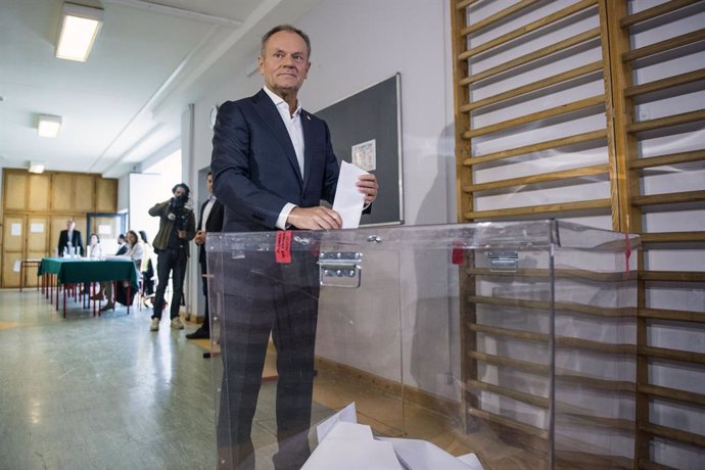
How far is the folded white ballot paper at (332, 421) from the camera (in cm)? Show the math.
Endpoints: (316, 433), (356, 411)
Actual size: about 8.1 cm
Size in pixels = sqrt((356 - 316)^2 + (433 - 411)^2) = 46 px
Focal length: about 470 px
Depth = focal length * actual size / size in pixels = 470 * 8.1 / 46 = 82.8 cm
